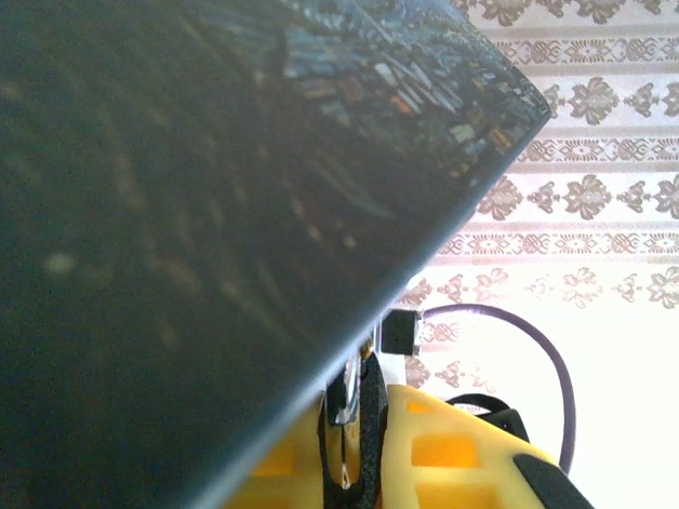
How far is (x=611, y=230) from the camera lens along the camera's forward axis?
0.640 metres

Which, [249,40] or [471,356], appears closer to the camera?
[249,40]

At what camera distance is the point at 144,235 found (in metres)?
0.049

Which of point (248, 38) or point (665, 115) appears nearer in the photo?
point (248, 38)

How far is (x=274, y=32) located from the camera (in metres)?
0.070

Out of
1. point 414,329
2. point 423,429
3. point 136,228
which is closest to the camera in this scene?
point 136,228

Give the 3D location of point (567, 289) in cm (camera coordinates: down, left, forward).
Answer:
(5.4, -35.8, 65.4)

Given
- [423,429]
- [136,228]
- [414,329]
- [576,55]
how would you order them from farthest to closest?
1. [576,55]
2. [414,329]
3. [423,429]
4. [136,228]

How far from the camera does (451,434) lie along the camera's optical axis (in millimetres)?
70

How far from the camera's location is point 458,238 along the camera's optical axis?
65.1cm

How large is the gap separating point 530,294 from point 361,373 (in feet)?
2.136

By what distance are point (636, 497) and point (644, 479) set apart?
0.035 meters

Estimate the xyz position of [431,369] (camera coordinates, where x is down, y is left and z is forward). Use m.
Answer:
(0.185, -0.150, 0.679)

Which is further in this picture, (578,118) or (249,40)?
(578,118)

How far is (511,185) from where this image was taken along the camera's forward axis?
638mm

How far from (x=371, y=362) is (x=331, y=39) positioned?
0.063 meters

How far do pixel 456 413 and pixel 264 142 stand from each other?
0.058 metres

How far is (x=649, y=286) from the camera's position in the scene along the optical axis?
648 mm

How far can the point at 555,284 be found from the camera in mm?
654

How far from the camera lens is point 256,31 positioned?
0.223 feet

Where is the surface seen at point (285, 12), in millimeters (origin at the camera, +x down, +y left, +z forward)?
(-43, 10, 75)

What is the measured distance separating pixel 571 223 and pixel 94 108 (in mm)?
707
